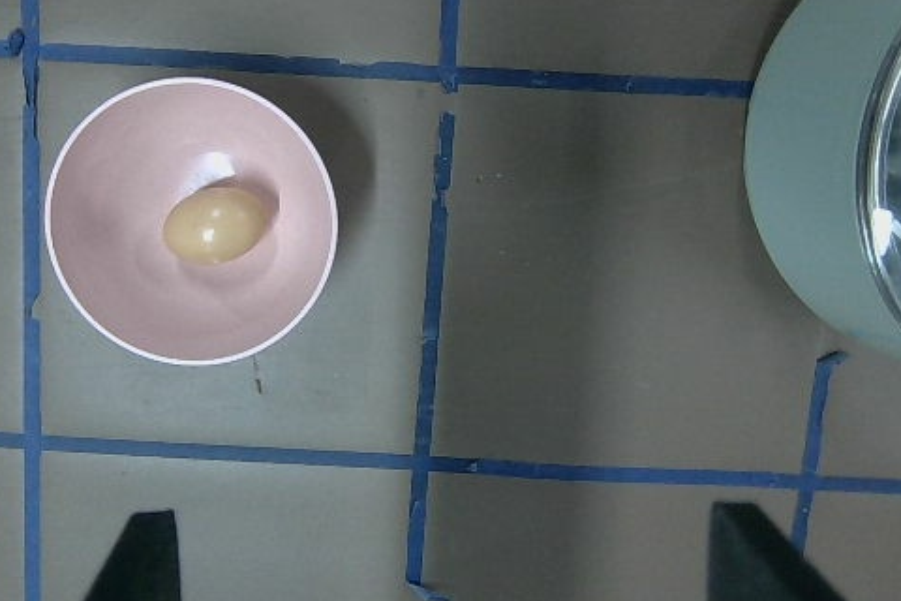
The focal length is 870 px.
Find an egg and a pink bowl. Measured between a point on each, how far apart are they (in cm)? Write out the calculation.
Egg: at (216, 224), depth ≈ 46.4 cm
Pink bowl: at (166, 139), depth ≈ 48.2 cm
Offset in the image plane ≈ 5.6 cm
Depth offset = 48.2 − 46.4 = 1.8 cm
Total distance = √(offset in the image plane² + depth offset²) = √(5.6² + 1.8²) = 5.9 cm
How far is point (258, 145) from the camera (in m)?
0.480
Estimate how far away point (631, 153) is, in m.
0.499
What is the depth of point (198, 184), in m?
0.496
